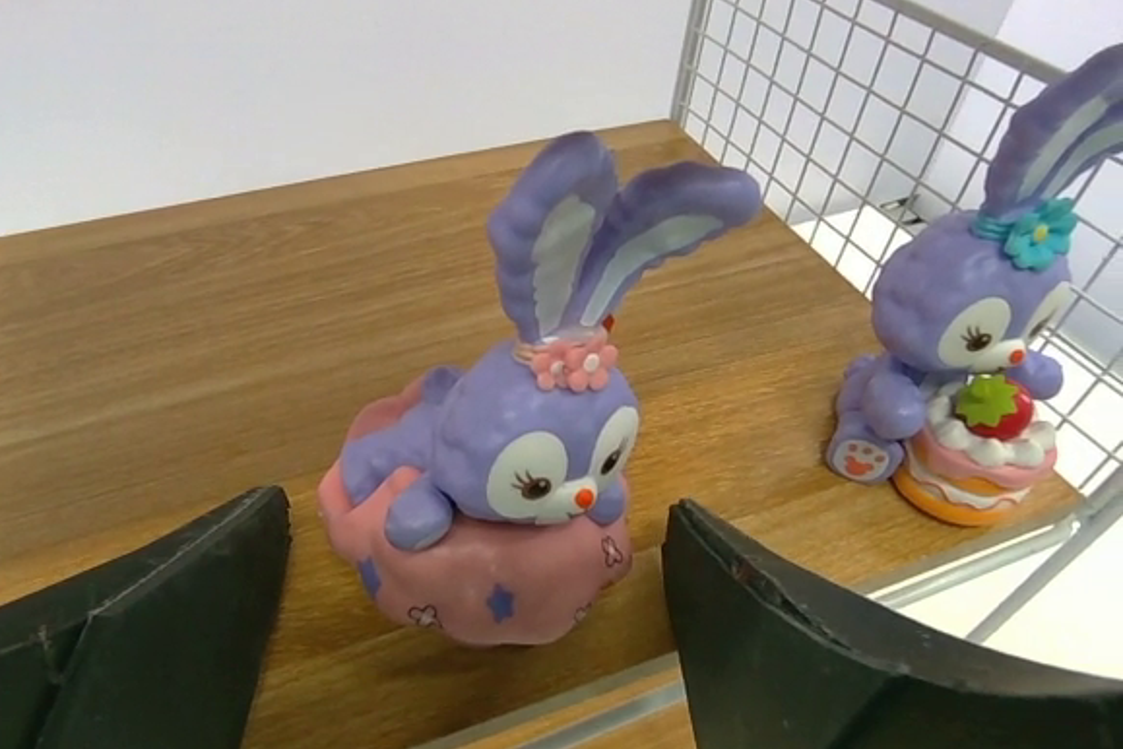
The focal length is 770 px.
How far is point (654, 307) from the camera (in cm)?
21.1
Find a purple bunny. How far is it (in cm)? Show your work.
Location: (522, 439)
Opposite edges: (462, 514), (685, 163)
Apparent size = sqrt((685 - 462)^2 + (514 - 163)^2) = 416 px
Real size: about 5.9 cm
Distance from the camera = focal length * real size / apparent size = 770 * 5.9 / 416 = 10.9 cm
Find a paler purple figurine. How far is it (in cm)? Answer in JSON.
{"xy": [474, 491], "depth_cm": 11.4}
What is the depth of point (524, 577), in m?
0.12
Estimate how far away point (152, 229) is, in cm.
23.4
